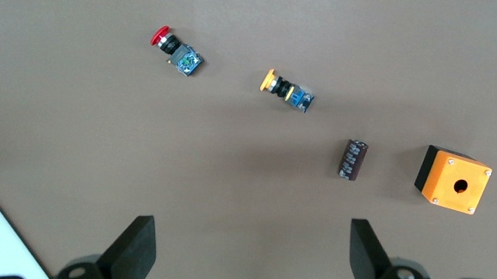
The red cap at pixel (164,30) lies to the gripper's left.
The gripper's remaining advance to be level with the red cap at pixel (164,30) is 13.9 in.
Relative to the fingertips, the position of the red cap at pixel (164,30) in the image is higher.
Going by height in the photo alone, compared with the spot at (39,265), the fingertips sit higher.
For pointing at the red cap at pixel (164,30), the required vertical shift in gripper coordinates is up.
